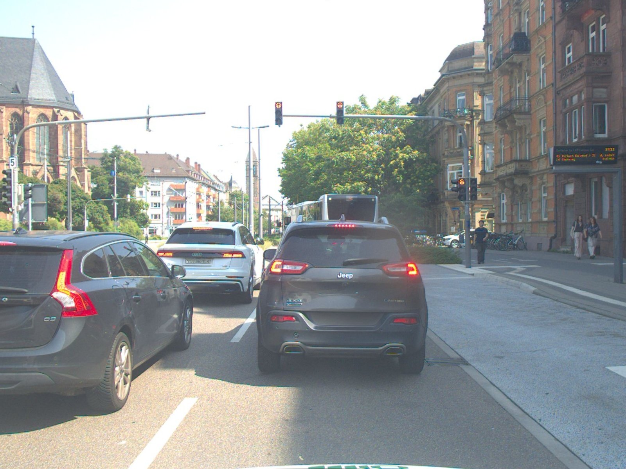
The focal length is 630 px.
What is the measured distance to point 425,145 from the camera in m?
68.7

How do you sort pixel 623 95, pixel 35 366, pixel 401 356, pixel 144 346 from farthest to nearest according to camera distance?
pixel 623 95 > pixel 401 356 > pixel 144 346 > pixel 35 366

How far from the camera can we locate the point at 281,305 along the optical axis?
6.25 m

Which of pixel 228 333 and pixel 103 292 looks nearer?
pixel 103 292

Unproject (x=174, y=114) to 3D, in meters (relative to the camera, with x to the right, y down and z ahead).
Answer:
(-5.06, -4.20, 23.20)

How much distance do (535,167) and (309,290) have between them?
1372 inches

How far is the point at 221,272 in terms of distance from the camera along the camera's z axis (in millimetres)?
12480

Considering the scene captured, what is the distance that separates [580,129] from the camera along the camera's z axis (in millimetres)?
28794

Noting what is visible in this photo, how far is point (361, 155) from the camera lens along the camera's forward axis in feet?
203

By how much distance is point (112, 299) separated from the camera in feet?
16.1

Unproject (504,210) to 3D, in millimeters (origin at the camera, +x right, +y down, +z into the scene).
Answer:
(13615, -1670, 44753)

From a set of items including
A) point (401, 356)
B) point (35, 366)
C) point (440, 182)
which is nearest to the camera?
point (35, 366)

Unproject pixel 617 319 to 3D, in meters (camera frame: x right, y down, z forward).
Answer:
(4.80, 1.29, 9.88)

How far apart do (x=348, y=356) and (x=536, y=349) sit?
2970 mm

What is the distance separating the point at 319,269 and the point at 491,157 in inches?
1771

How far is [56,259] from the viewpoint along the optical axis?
486 centimetres

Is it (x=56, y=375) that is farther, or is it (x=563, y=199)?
(x=563, y=199)

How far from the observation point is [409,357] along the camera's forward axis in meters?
6.70

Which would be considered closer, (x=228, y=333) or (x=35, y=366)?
(x=35, y=366)

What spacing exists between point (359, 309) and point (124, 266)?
226cm

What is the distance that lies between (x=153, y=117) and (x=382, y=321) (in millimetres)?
18837

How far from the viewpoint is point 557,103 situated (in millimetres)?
34687

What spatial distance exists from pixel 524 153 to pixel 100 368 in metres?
39.2
